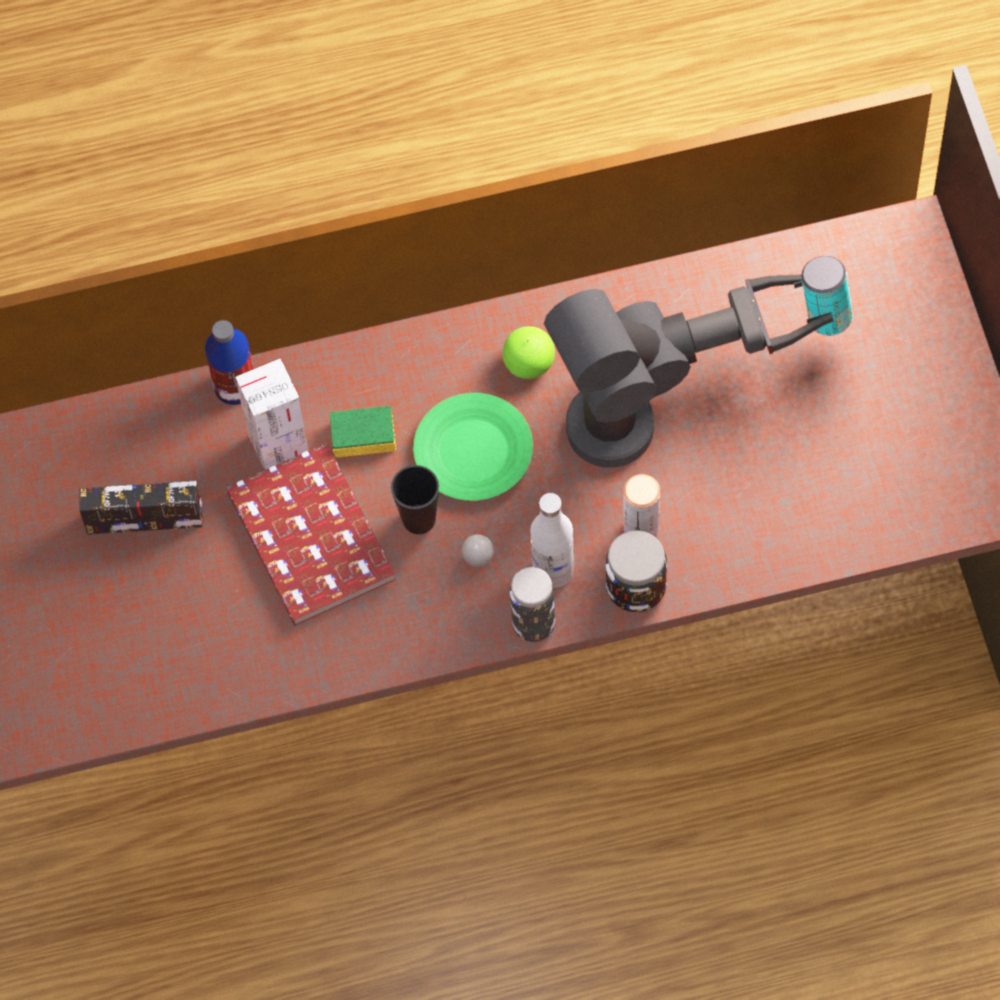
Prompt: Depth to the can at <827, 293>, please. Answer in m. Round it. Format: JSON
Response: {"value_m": 5.1}

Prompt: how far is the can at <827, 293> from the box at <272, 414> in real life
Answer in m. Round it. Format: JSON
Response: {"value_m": 0.8}

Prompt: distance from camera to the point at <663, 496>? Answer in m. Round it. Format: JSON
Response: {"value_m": 5.2}

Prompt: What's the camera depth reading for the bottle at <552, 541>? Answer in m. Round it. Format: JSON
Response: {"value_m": 5.0}

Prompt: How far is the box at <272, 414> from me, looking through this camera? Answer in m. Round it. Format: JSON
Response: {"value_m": 5.1}

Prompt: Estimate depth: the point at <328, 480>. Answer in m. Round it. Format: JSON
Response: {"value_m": 5.2}

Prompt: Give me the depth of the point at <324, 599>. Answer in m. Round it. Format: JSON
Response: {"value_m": 5.1}

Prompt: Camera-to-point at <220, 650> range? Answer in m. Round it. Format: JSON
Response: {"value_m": 5.1}

